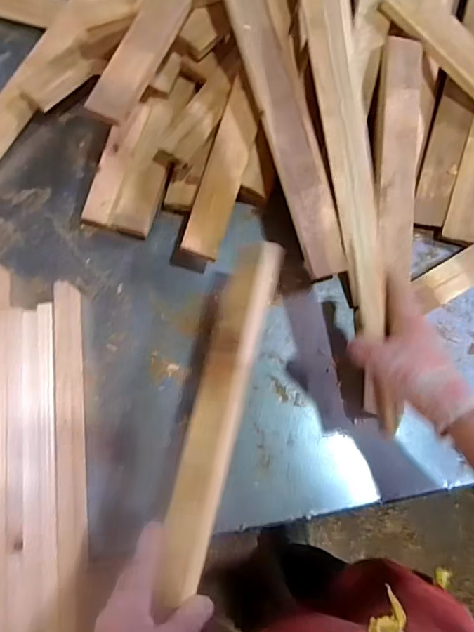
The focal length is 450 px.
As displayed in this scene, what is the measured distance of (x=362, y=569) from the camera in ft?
2.209

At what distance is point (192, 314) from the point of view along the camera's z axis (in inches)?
25.14

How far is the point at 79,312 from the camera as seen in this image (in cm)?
63.5

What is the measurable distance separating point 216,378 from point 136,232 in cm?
27.6

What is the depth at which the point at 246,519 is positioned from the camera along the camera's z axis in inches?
22.19

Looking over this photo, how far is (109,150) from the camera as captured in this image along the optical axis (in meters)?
0.661

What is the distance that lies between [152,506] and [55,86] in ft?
2.036

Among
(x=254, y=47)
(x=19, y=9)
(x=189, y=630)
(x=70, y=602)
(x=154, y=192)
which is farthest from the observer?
(x=19, y=9)

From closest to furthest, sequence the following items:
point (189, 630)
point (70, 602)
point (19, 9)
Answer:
point (189, 630), point (70, 602), point (19, 9)

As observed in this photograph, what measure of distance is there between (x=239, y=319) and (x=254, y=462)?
0.209 metres

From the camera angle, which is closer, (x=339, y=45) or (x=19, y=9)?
(x=339, y=45)

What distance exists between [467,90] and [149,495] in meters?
0.713

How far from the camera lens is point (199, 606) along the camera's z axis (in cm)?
42.5

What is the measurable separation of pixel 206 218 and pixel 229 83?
21.5 centimetres

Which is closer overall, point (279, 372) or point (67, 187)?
point (279, 372)

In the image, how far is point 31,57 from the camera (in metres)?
0.692

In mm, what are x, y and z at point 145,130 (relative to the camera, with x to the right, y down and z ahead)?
(-135, -275, 668)

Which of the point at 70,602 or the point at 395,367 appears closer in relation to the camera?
the point at 395,367

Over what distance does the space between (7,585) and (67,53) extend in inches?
28.60

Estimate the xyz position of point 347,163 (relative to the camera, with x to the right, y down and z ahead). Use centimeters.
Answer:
(11.2, -15.3, 44.8)

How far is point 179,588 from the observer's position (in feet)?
1.396

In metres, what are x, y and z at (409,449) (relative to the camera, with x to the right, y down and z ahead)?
(0.233, 0.180, 0.595)

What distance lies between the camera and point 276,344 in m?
0.618
